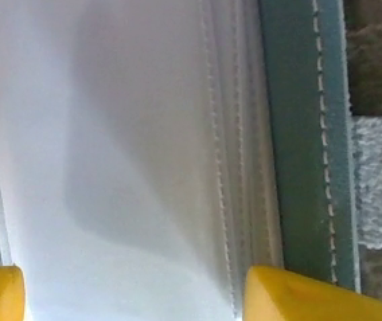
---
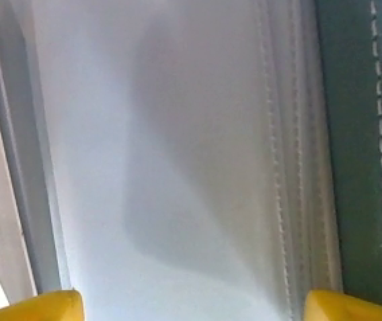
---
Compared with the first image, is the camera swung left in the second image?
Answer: yes
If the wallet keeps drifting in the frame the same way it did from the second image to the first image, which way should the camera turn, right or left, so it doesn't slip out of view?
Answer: left
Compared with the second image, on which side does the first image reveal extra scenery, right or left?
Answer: right
